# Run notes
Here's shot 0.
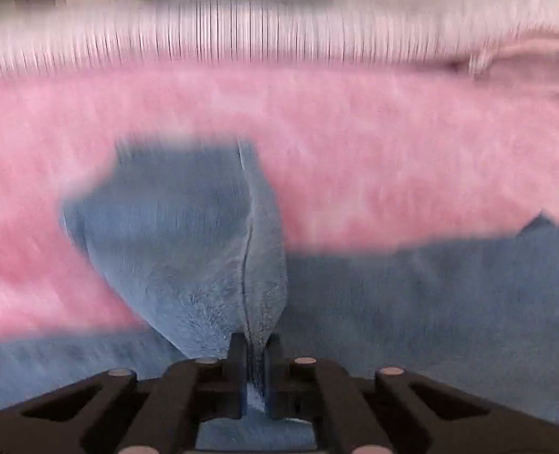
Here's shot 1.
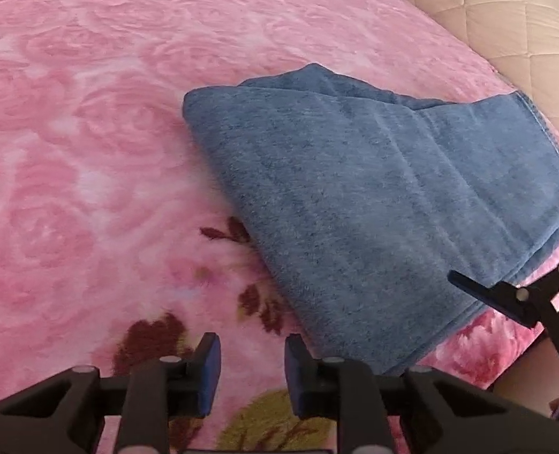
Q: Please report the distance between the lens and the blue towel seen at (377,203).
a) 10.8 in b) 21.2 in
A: a) 10.8 in
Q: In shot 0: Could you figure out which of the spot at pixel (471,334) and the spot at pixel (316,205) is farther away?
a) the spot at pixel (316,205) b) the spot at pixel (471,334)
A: a) the spot at pixel (316,205)
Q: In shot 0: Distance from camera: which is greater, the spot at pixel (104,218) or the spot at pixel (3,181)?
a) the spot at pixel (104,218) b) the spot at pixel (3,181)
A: b) the spot at pixel (3,181)
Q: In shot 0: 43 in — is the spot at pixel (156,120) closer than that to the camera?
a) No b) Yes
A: b) Yes
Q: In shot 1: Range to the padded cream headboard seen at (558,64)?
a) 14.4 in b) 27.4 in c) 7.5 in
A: b) 27.4 in
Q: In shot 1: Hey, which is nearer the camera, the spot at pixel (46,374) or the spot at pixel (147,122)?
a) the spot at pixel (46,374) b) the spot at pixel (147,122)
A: a) the spot at pixel (46,374)
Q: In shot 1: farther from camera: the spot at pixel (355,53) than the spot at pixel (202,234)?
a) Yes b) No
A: a) Yes
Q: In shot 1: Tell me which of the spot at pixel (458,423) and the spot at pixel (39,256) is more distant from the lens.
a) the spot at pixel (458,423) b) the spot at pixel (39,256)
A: b) the spot at pixel (39,256)
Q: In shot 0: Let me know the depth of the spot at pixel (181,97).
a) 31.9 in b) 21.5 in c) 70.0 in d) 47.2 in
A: b) 21.5 in
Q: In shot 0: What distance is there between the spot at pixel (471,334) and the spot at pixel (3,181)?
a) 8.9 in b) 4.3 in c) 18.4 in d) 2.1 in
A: c) 18.4 in
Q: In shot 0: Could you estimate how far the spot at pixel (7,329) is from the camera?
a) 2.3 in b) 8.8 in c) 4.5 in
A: b) 8.8 in
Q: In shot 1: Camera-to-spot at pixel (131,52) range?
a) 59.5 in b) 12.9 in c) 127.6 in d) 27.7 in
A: b) 12.9 in
